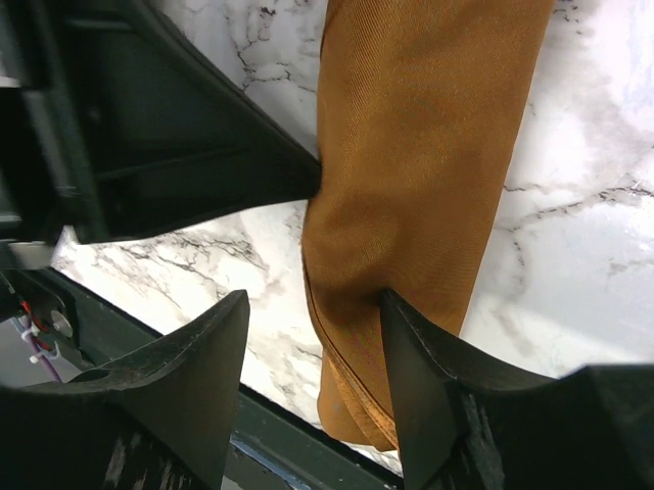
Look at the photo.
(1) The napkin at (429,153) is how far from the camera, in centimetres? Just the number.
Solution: 12.3
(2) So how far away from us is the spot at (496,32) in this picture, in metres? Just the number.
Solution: 0.107
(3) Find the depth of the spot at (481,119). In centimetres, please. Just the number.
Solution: 11.9
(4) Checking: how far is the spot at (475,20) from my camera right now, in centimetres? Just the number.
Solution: 10.6
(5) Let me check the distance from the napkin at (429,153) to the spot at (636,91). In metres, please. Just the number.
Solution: 0.058
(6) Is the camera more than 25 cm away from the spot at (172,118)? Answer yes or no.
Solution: no
